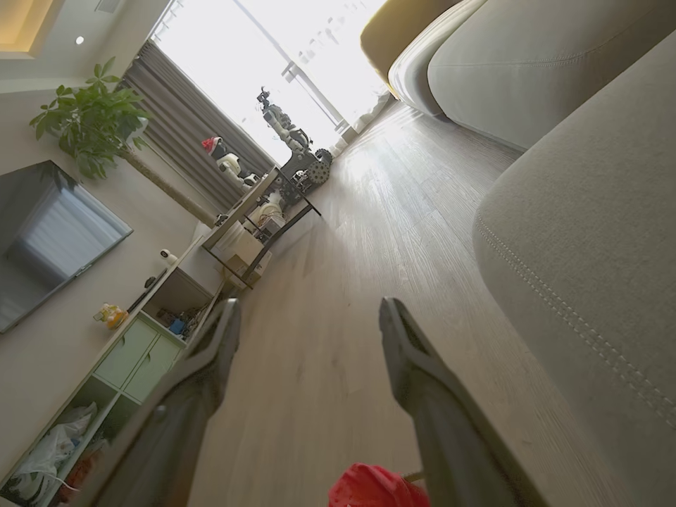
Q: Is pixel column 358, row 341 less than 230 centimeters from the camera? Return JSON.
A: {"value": true}
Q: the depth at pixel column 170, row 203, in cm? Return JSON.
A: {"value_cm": 335}
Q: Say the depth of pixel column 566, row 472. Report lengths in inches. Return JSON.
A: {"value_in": 19}
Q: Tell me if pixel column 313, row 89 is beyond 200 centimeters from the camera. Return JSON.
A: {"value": true}
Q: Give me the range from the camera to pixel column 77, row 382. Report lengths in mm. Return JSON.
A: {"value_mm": 1422}
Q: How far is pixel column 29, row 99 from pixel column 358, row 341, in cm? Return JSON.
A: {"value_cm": 370}
